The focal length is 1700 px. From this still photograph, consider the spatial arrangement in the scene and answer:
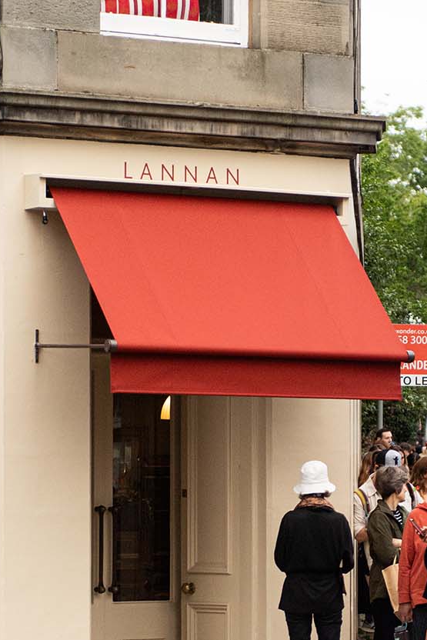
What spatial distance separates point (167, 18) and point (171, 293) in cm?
227

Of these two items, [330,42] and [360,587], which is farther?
[360,587]

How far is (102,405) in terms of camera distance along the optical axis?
12.9 m

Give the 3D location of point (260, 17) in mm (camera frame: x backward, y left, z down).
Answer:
(-12504, -342, -2208)

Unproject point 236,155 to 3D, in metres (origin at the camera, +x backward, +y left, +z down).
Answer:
(-12.40, -0.17, -1.20)

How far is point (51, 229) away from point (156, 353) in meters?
1.31

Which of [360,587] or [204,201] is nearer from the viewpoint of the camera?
[204,201]

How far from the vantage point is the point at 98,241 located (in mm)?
11570

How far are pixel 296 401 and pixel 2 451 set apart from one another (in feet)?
7.50

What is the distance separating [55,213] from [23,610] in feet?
8.99

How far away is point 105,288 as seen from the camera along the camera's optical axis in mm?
11282

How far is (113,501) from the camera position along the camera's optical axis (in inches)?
507

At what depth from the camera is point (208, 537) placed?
12.8 meters

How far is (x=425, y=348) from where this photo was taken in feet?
81.8

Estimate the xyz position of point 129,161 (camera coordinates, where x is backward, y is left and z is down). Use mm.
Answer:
(-12051, 593, -1116)

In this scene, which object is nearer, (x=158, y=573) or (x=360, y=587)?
(x=158, y=573)

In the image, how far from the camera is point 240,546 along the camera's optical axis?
12.6m

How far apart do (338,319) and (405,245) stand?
37.4 metres

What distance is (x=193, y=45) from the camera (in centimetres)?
1235

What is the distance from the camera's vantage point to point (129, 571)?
1291cm

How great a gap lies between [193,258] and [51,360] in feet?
3.99
